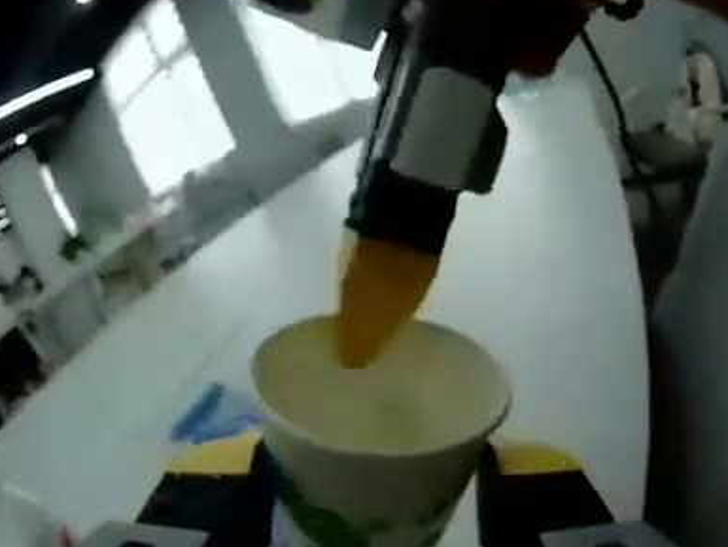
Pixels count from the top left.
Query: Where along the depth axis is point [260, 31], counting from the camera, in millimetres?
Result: Point [260, 31] sits about 2522 millimetres away.
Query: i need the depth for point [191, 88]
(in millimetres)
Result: Roughly 3107 millimetres.
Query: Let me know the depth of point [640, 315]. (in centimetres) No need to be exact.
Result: Looks like 31 centimetres.
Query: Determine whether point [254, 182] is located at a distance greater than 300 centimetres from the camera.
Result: No.
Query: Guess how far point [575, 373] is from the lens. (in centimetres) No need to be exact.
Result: Maybe 29 centimetres.
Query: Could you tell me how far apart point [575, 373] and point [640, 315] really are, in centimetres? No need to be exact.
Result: Roughly 9 centimetres in a straight line.
